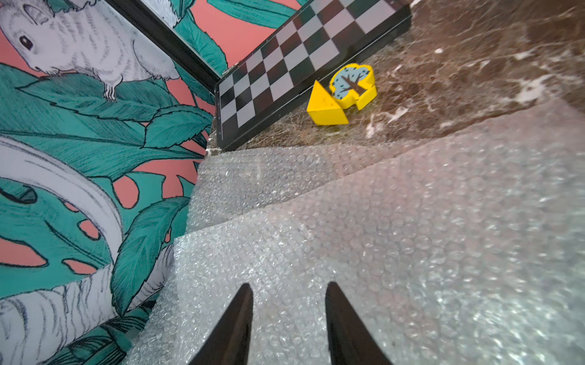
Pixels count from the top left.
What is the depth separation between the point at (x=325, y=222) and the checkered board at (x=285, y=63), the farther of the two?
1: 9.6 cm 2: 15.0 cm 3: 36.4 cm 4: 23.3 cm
1
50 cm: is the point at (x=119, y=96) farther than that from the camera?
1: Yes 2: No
2
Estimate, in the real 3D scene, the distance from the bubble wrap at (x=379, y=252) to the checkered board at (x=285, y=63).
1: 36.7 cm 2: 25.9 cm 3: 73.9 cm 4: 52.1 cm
2
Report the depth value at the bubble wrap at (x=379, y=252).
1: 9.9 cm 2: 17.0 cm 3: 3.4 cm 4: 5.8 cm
2
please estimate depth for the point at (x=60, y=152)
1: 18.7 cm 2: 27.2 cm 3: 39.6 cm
2
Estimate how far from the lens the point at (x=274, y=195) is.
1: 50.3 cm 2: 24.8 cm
2
